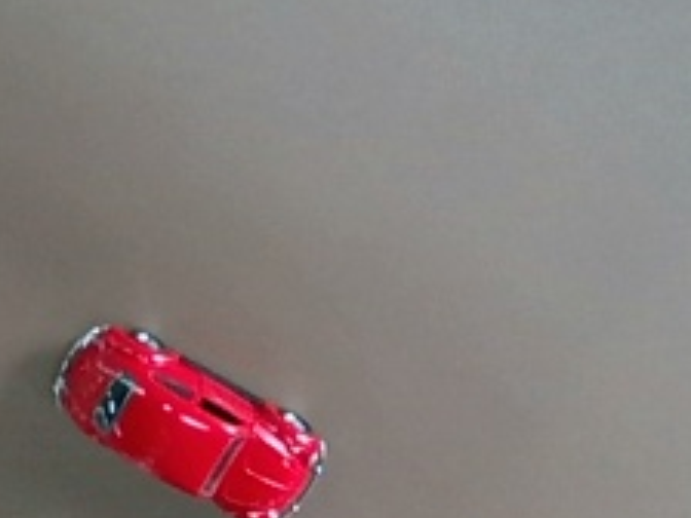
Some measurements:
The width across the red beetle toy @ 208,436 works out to 4.7 cm.
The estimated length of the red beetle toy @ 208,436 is 10.9 cm.
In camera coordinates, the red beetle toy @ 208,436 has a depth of 45.7 cm.
